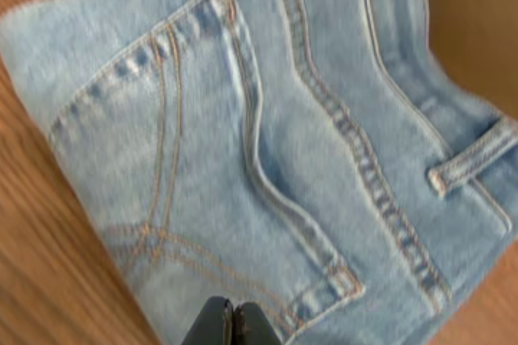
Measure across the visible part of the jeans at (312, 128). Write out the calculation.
Physical span ≈ 17.3 cm
Edge pixels: (108, 248), (432, 59)
Span in the image = √((432 - 108)² + (248 - 59)²) = 375 px
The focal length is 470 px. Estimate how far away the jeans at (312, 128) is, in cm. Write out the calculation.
Depth = focal length · physical span / span in the image = 470 · 17.3 / 375 = 21.7 cm
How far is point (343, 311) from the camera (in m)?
0.191
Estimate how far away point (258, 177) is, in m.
0.194
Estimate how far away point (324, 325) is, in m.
0.189
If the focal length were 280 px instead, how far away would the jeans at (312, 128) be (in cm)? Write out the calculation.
Depth = focal length · physical span / span in the image = 280 · 17.3 / 375 = 12.9 cm
